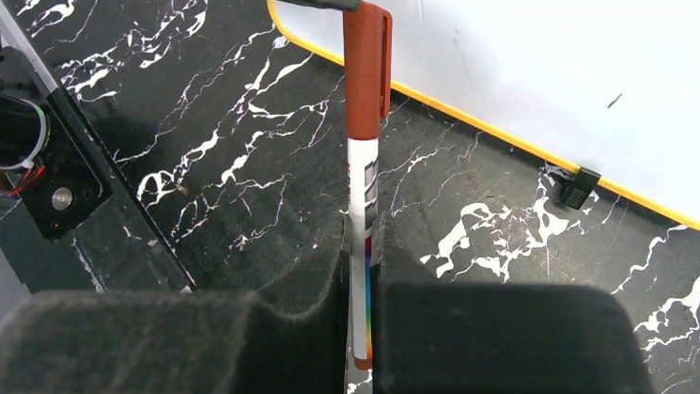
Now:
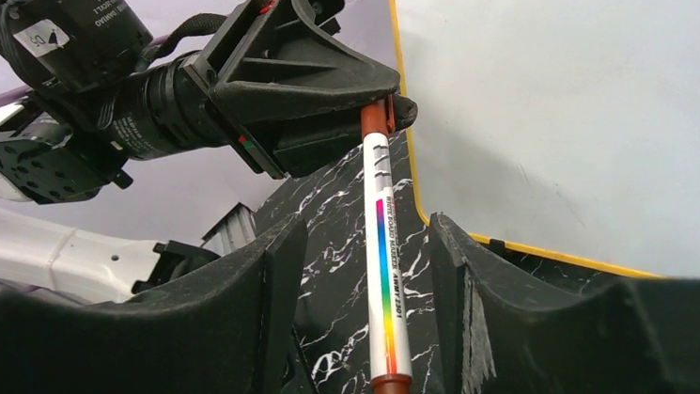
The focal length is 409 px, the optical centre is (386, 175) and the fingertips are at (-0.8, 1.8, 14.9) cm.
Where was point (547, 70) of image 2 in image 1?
out of view
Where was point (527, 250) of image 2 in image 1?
[403, 90]
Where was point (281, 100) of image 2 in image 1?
out of view
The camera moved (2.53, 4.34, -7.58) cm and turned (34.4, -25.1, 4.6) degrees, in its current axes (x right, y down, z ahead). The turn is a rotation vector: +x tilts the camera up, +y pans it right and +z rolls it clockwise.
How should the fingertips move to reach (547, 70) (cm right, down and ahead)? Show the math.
Same point in image 1: out of view, so can't triangulate
Depth ≈ 27.5 cm
Right of the camera = (x − centre x) × depth ÷ focal length = (547 − 386) × 27.5 ÷ 409 = 10.8 cm
Down from the camera = (y − centre y) × depth ÷ focal length = (70 − 175) × 27.5 ÷ 409 = -7.1 cm
Offset = (right, down, depth) − fingertips = (10.8, -7.1, 27.5) − (-0.8, 1.8, 14.9) = (11.6, -8.9, 12.6) cm
Is that point where the fingertips would close? no
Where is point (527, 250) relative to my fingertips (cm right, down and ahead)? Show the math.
Same point in image 1: (403, 90)
Lens distortion: small
Corrected for the turn = (403, 90) rotated by (-34.4, 25.1, -4.6) degrees = (615, 346)
Shift in y = 346 − 250 = 96 px
Pixels from centre = 346 − 175 = 171 px
Depth = (focal length × move down − pixels from centre × move ahead) ÷ shift = (409 × 4.34 − 171 × (-7.58)) ÷ 96 = (1775.06 − (-1296.18)) ÷ 96 = 3071.24 ÷ 96 = 32.0 cm
Right of the camera = (x − centre x) × depth ÷ focal length = (527 − 386) × 32.0 ÷ 409 = 11.0 cm
Down from the camera = (y − centre y) × depth ÷ focal length = (250 − 175) × 32.0 ÷ 409 = 5.9 cm
Offset = (right, down, depth) − fingertips = (11.0, 5.9, 32.0) − (-0.8, 1.8, 14.9) = (11.8, 4.1, 17.1) cm
Is that point where the fingertips would close? no
